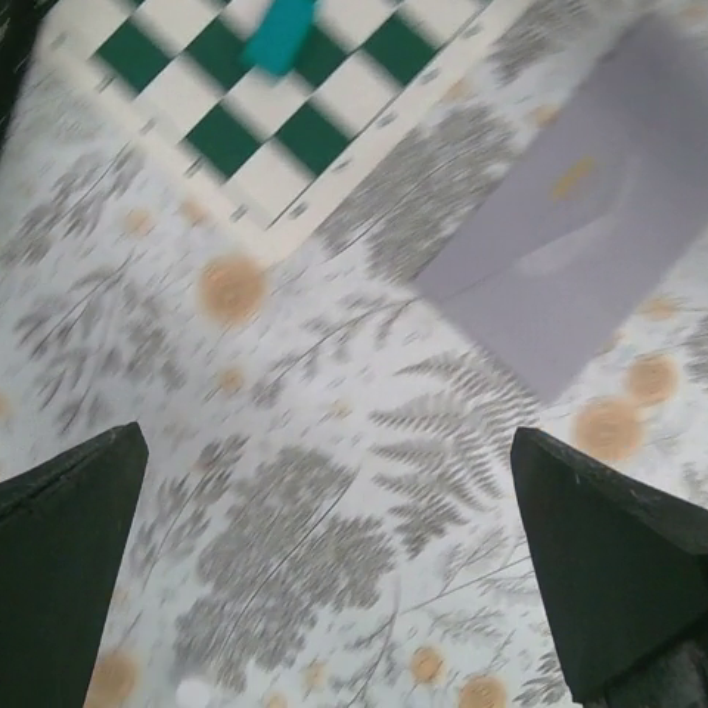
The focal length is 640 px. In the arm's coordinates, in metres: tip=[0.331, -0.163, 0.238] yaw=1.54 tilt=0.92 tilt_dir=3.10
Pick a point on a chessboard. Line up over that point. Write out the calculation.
Chessboard: pixel (266, 143)
Where the gripper would land: (326, 410)
Offset right in the picture ≈ -0.035 m
Offset up in the picture ≈ 0.158 m
Picture right, in the arm's axes = (cos(yaw), sin(yaw)) = (cos(1.54), sin(1.54)) = (0.031, 1.000)
Picture up, in the arm's axes = (-sin(yaw), cos(yaw)) = (-1.000, 0.031)
Move = offset right × picture right + offset up × picture up = -0.035 × (0.031, 1.000) + 0.158 × (-1.000, 0.031) = (-0.159, -0.030) m
Target = tip + move = (0.331, -0.163) + (-0.159, -0.030) = (0.172, -0.193) m
Length of the move = √((-0.159)² + (-0.030)²) = 0.162 m
Lined up before the move (within 0.02 m)? 0.162 ≥ 0.02, so no
